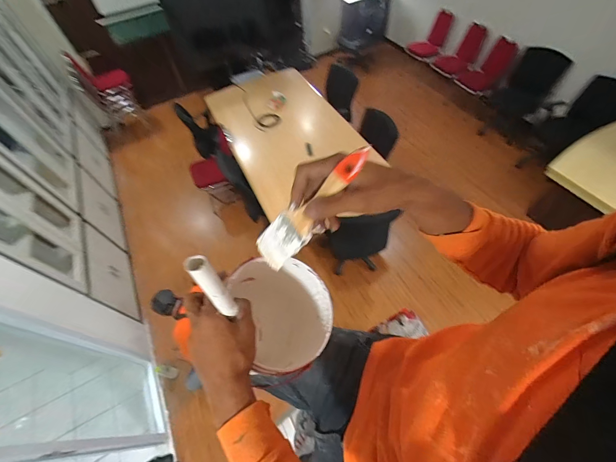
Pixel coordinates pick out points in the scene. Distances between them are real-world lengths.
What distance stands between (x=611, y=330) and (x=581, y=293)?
1.64 inches

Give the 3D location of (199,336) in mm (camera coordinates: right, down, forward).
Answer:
(-134, 131, 349)

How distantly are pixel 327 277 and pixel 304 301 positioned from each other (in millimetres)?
2337

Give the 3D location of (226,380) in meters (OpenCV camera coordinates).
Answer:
(-0.092, 0.169, 0.318)

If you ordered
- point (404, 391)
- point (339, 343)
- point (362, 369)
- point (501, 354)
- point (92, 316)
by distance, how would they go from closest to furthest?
point (501, 354), point (404, 391), point (362, 369), point (339, 343), point (92, 316)

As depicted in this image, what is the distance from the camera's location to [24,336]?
5.153ft

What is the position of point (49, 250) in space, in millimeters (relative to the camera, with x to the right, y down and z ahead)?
(-1962, 150, 2142)

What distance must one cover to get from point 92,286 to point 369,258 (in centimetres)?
243.3

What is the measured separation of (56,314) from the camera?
5.936ft

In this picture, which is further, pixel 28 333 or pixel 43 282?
pixel 43 282

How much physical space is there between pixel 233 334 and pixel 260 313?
0.726 feet

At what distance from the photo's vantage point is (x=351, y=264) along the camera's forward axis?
2864 millimetres

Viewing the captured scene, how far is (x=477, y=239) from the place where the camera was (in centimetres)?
36.1

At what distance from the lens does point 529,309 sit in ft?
0.77

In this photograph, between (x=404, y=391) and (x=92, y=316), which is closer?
(x=404, y=391)

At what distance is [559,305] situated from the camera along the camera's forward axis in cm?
21.2

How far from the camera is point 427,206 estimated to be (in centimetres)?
33.4

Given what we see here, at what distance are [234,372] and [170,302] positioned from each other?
2182 mm

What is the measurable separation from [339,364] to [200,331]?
0.950ft

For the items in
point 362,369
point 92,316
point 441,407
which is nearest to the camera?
point 441,407

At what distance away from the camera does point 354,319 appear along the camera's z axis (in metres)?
2.58

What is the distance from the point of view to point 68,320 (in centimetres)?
188.5
